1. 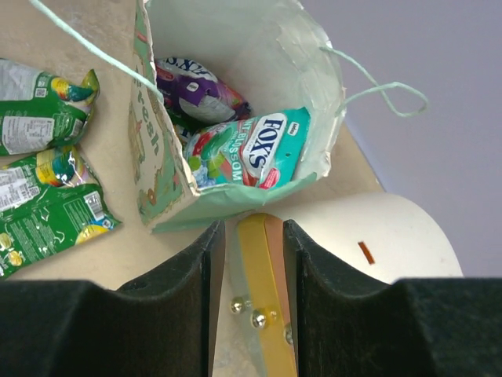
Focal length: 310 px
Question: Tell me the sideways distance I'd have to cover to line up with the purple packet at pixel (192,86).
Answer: Left 0.069 m

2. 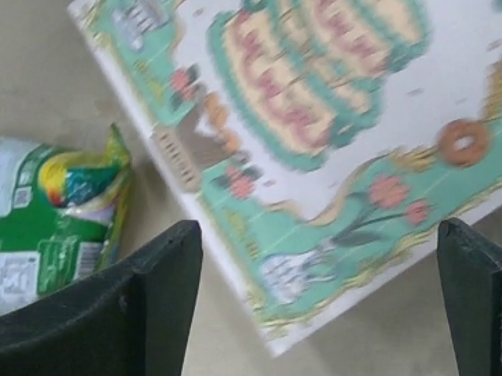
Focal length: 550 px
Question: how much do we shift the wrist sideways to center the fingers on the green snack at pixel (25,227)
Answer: Left 0.173 m

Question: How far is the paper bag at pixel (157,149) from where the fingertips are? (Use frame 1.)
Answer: Roughly 0.166 m

